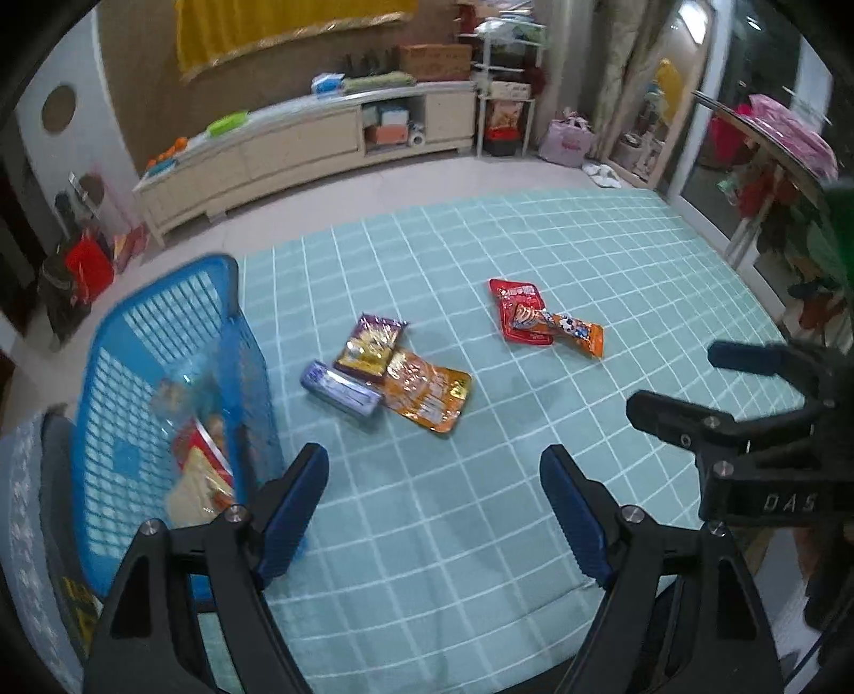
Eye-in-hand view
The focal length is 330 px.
Seen from the camera, the blue basket lies at a depth of 236 mm.
Seen from the camera, the packet at (425,394) lies at a depth of 298 mm.
Seen from the camera, the red pouch at (508,294) lies at a depth of 360 mm.
The width across the packet at (425,394) works out to 77 mm.
